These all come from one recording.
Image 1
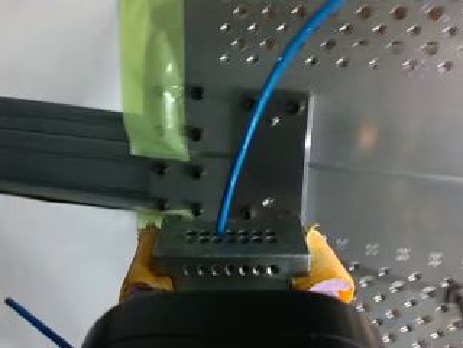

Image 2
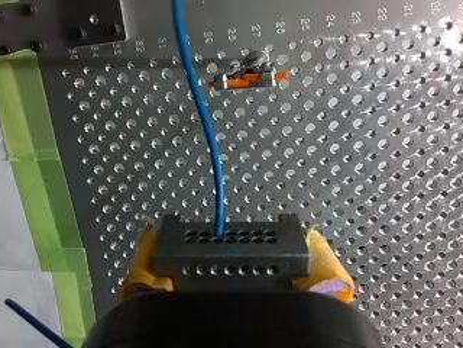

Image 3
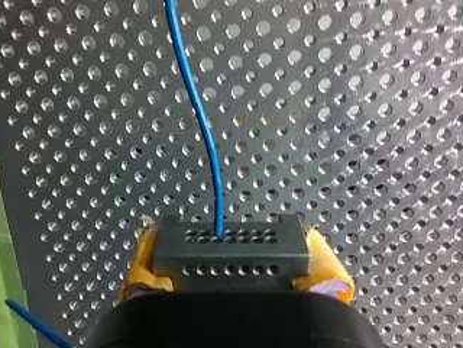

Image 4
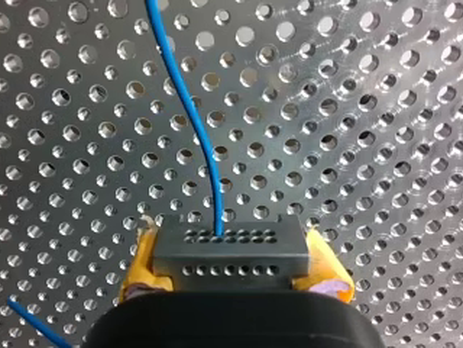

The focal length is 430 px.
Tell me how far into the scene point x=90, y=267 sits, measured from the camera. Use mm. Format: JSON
{"result_mm": 280}

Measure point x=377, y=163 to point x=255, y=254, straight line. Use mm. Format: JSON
{"result_mm": 150}

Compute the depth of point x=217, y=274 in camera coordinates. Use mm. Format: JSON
{"result_mm": 121}

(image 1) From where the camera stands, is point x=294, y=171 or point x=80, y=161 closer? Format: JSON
{"result": "point x=294, y=171"}

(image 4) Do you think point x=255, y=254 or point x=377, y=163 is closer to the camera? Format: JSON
{"result": "point x=255, y=254"}

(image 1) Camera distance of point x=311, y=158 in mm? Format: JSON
{"result_mm": 304}

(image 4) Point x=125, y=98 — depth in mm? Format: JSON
{"result_mm": 231}

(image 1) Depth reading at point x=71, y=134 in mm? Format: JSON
{"result_mm": 365}

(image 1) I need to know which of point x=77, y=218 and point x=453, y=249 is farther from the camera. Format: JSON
{"result": "point x=77, y=218"}

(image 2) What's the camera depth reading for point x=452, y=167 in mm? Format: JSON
{"result_mm": 382}

